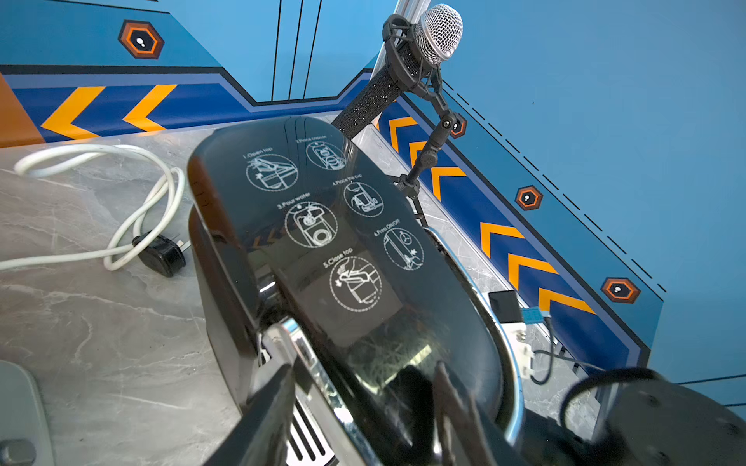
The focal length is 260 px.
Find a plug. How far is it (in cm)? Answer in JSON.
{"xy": [161, 256], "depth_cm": 27.1}
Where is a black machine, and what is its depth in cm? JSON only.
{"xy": [361, 346], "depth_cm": 9.2}
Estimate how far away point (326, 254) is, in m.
0.108
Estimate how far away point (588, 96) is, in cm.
39.4
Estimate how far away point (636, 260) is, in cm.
40.7
